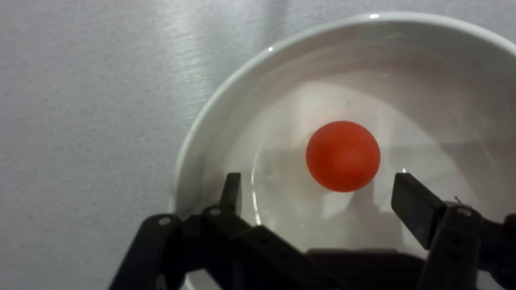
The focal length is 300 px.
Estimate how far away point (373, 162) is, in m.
0.162
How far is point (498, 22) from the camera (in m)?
0.174
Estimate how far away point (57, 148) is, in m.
0.214
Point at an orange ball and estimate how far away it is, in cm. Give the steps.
Position in the image: (342, 156)
Endpoints: (305, 156), (381, 156)
Apparent size = 381 − 305 = 76 px
Real size ≈ 4.1 cm
Distance = focal length × real size ÷ apparent size = 300 × 4.1 ÷ 76 = 16.2 cm
